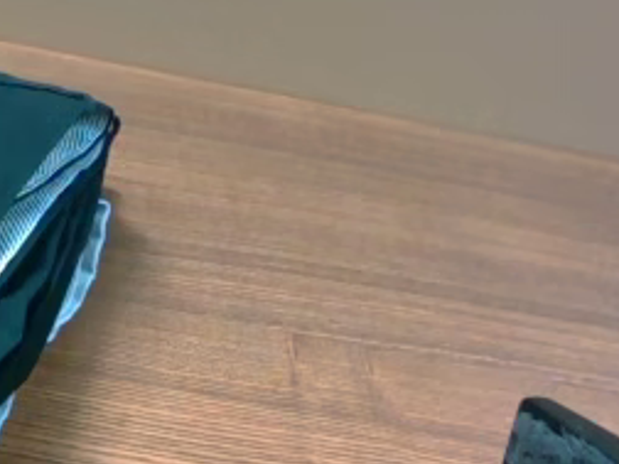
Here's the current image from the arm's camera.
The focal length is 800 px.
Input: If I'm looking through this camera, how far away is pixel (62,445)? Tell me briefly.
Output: I'd say 11.6in.
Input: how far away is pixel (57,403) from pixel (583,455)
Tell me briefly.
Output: Just about 10.1in.
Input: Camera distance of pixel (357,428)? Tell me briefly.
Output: Estimated at 14.1in.
